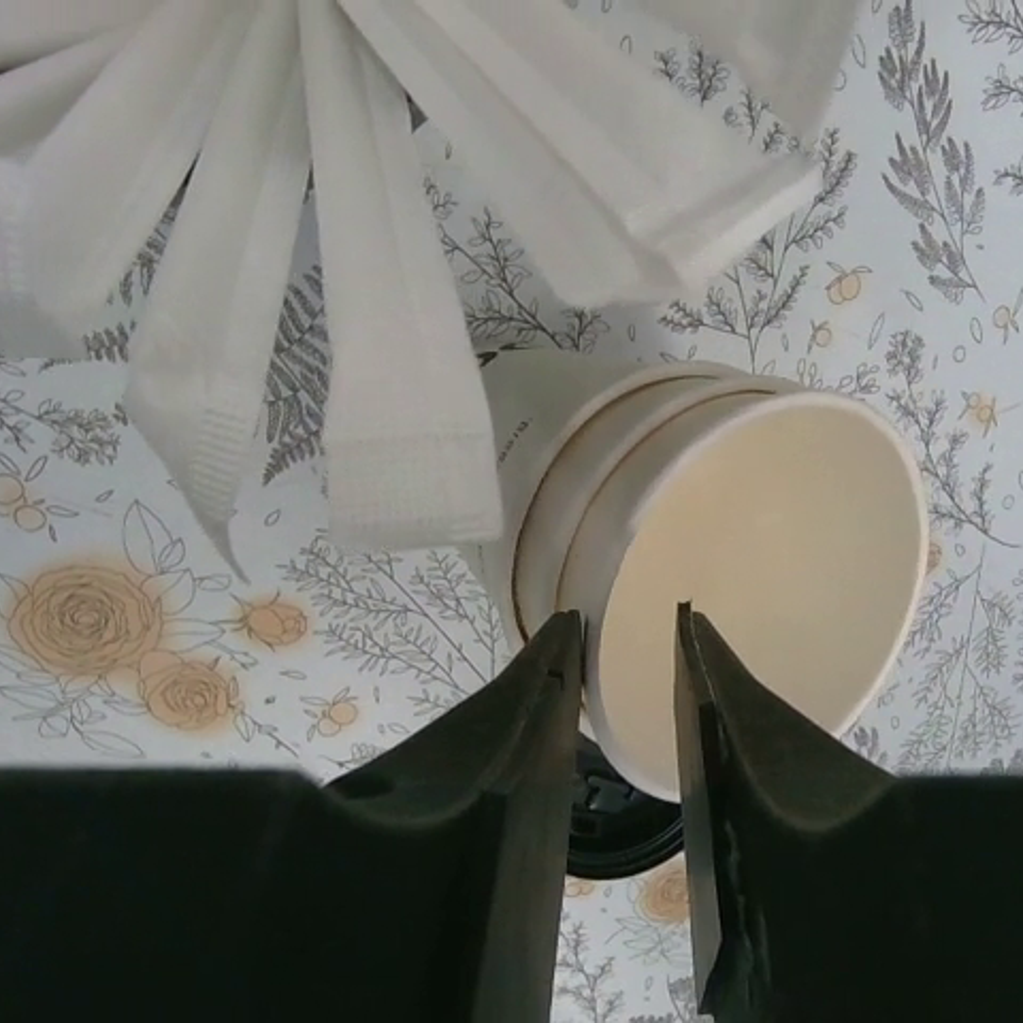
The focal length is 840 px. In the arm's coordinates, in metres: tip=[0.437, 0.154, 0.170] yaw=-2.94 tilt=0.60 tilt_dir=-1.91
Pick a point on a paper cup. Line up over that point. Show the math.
Paper cup: pixel (774, 544)
Spot straight below the gripper: (623, 620)
Offset right in the picture ≈ 0.046 m
Offset up in the picture ≈ -0.003 m
Picture right, in the arm's axes = (cos(yaw), sin(yaw)) = (cos(-2.94), sin(-2.94)) = (-0.980, -0.200)
Picture up, in the arm's axes = (-sin(yaw), cos(yaw)) = (0.200, -0.980)
Move = offset right × picture right + offset up × picture up = 0.046 × (-0.980, -0.200) + (-0.003) × (0.200, -0.980) = (-0.046, -0.006) m
New position = tip + move = (0.437, 0.154) + (-0.046, -0.006) = (0.391, 0.148) m
Length of the move = √((-0.046)² + (-0.006)²) = 0.046 m
Already lined up (within 0.02 m)? 0.046 ≥ 0.02, so no
